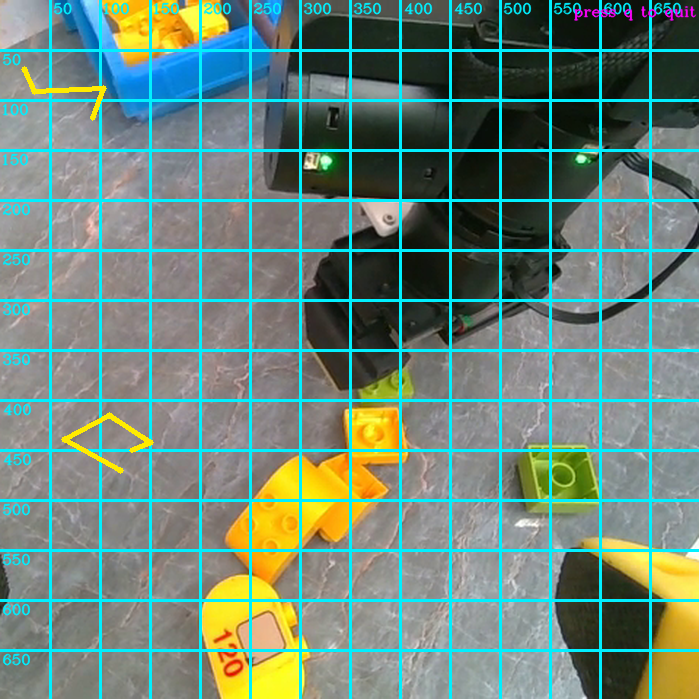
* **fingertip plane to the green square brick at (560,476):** 181 millimeters.
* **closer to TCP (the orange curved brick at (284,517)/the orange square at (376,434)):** The orange curved brick.
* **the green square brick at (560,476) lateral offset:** Right by 151 millimeters.
